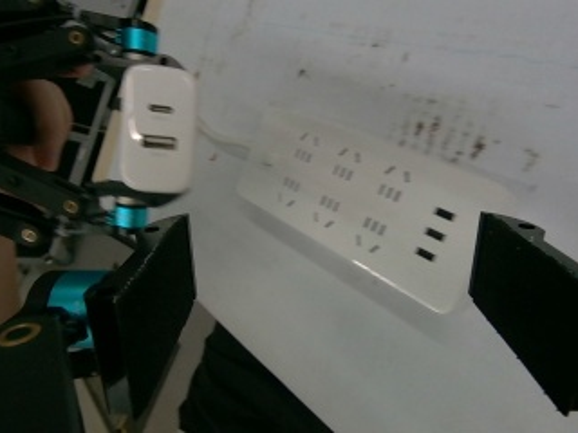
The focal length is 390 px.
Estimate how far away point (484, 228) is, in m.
0.108
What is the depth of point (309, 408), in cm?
32.2
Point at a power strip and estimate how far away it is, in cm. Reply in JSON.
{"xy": [382, 202], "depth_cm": 27.2}
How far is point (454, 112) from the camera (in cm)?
27.7
